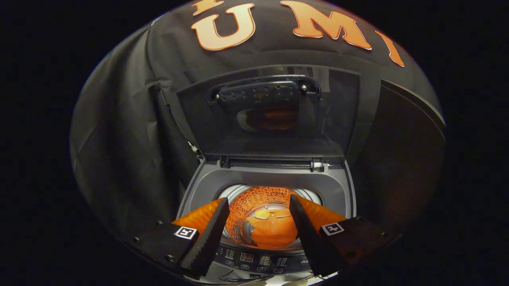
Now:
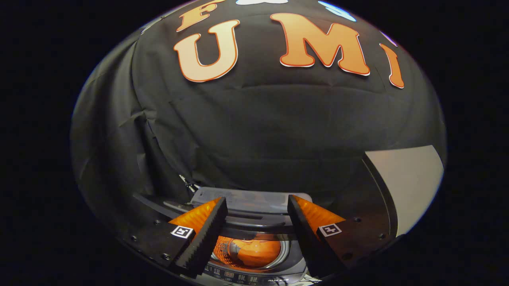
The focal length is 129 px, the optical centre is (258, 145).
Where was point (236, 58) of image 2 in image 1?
[254, 29]
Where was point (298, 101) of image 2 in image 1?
[312, 63]
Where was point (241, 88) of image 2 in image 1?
[260, 52]
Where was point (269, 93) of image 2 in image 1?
[286, 56]
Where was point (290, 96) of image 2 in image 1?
[305, 59]
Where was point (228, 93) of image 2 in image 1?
[247, 56]
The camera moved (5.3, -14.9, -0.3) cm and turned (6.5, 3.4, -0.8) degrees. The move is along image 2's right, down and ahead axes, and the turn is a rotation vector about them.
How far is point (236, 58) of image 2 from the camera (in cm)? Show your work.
In image 1: (254, 29)
Lens distortion: too large to triangulate
Depth by eye ≈ 37.3 cm
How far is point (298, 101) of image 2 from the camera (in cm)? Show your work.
In image 1: (312, 63)
Lens distortion: too large to triangulate
Depth by eye ≈ 44.7 cm
